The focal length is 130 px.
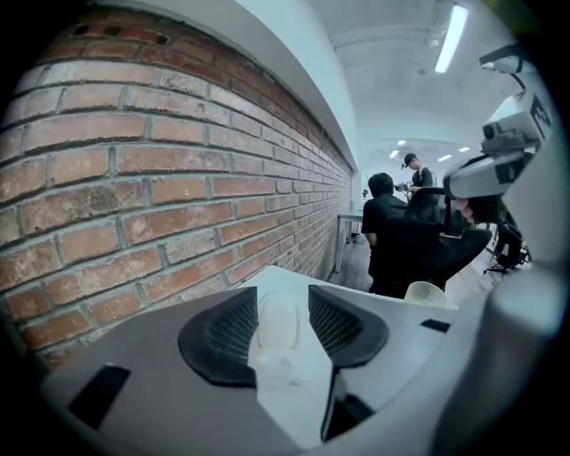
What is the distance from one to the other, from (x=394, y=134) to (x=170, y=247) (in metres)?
3.605

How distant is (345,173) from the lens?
1688 mm

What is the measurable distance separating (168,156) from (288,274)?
0.423 metres

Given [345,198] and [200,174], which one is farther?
[345,198]

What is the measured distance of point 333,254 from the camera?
144.2cm

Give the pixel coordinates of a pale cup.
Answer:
(426,291)

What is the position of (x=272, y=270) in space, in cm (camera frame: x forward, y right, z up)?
(43.1, -4.4, -15.1)

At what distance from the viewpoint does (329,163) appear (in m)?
0.977

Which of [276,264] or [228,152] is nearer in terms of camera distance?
[228,152]

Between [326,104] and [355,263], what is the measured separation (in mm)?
1924

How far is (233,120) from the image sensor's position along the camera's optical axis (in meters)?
0.275

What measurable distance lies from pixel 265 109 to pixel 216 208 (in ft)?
1.171

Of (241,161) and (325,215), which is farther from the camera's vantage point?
(325,215)

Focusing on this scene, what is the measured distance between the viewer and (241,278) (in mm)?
358

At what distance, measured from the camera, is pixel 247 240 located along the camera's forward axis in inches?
14.37

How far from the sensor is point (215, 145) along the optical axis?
0.829ft

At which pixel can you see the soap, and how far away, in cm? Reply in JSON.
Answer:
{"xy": [280, 321], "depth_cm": 25.7}

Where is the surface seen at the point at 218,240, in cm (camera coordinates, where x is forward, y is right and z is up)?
(29.1, -15.3, -3.5)

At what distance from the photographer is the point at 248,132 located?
1.046 feet
